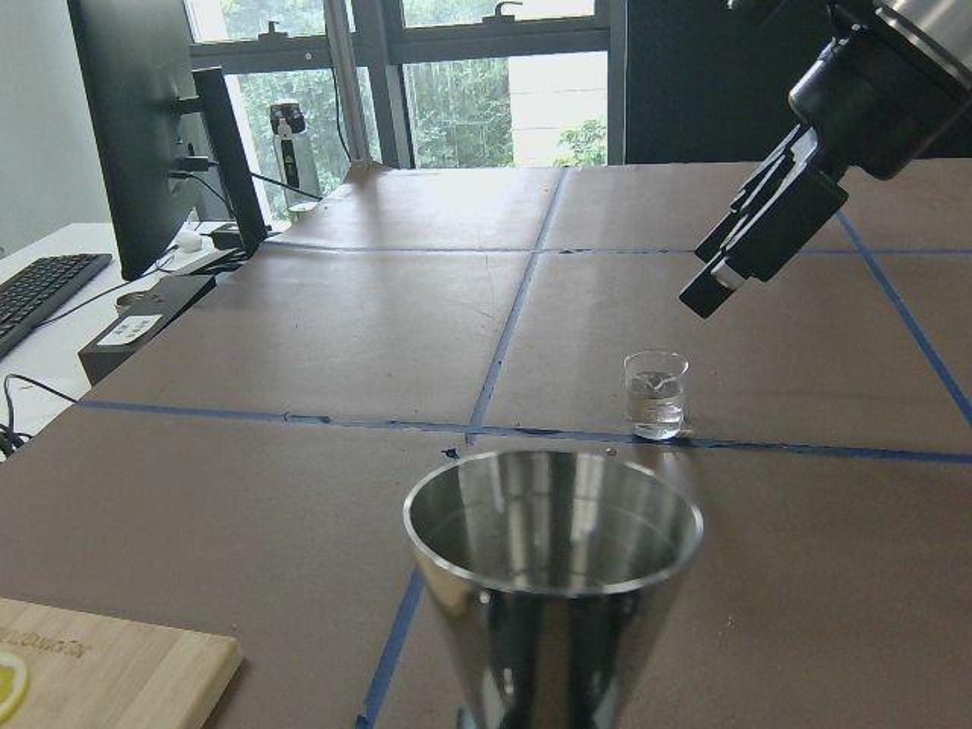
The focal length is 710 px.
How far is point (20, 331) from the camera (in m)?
1.053
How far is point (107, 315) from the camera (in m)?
1.103
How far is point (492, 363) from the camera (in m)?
0.694
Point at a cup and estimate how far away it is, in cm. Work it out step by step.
Pixel: (653, 413)
Edges: (626, 395), (684, 395)
Span in the image = 684 - 626 = 58 px
True span: about 4.5 cm
Depth = focal length * true span / span in the image = 710 * 4.5 / 58 = 55.1 cm
